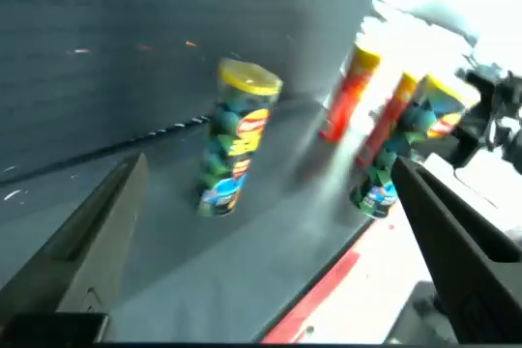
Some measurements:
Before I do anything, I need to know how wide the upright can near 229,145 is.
Somewhere near 6.5 centimeters.
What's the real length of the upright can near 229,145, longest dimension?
That's around 20.6 centimeters.
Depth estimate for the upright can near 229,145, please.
37.3 centimeters or so.
